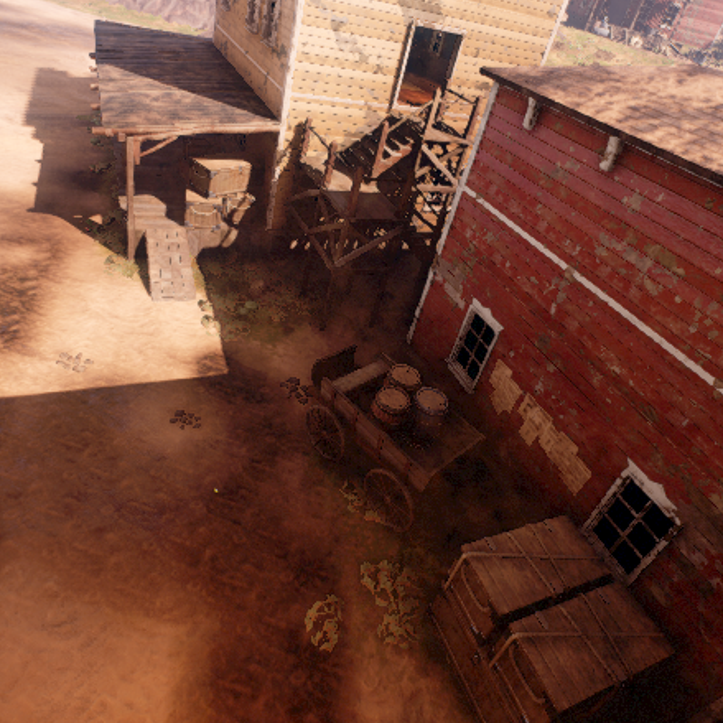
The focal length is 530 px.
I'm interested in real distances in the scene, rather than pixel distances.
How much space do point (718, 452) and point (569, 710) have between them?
3.62m

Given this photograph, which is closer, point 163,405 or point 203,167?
point 163,405

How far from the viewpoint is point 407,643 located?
849 centimetres

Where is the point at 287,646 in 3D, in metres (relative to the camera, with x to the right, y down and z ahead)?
(-1.07, 4.00, 8.08)

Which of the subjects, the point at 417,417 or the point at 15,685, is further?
the point at 417,417

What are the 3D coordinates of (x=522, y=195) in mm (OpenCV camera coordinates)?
(2746, -2874, 8762)

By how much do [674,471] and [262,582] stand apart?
6.13 m

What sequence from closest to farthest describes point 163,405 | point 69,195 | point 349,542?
point 349,542 < point 163,405 < point 69,195

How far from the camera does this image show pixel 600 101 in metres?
7.38

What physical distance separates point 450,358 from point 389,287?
588 cm

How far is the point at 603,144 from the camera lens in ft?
23.8

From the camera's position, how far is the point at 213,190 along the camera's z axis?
14229 mm

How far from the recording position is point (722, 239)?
20.0ft

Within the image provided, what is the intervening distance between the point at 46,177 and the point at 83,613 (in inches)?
592

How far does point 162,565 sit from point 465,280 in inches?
285

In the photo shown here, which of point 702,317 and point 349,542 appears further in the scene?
point 349,542

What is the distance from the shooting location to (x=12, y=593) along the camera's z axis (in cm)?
770

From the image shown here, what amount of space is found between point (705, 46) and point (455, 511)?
46.4 meters

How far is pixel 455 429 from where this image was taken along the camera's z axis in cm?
1022

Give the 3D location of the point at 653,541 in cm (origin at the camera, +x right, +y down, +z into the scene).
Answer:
(438, 263, 844)

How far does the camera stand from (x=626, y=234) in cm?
716

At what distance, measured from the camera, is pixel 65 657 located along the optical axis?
7324mm

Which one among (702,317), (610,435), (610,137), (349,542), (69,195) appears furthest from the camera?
(69,195)
